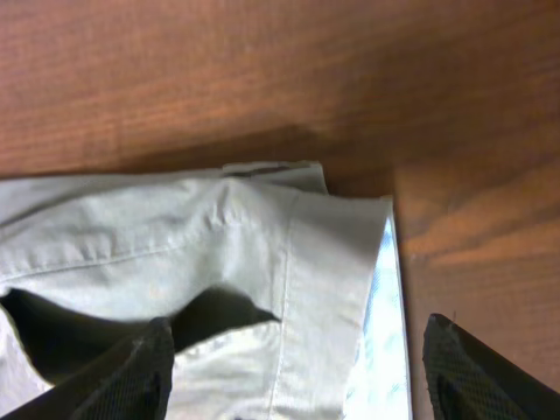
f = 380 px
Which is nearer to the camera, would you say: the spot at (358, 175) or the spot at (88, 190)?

spot at (358, 175)

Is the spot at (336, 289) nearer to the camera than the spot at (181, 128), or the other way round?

spot at (336, 289)

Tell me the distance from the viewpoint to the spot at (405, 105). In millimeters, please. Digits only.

195

